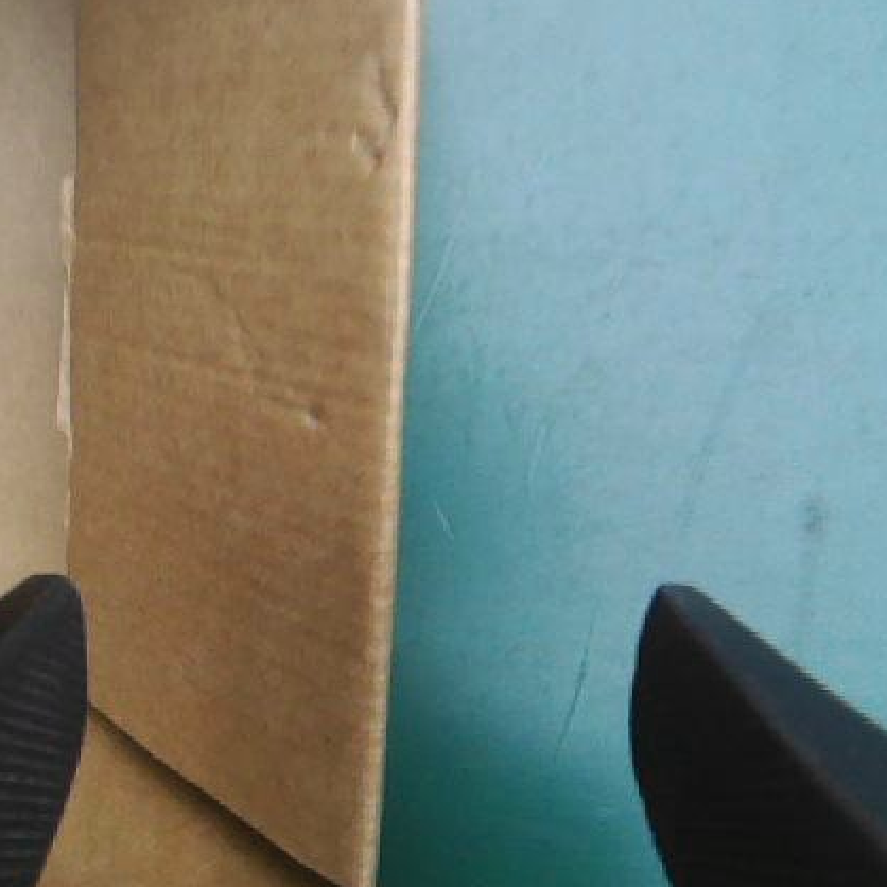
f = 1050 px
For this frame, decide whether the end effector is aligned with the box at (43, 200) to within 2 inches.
Nope
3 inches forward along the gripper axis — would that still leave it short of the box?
Yep
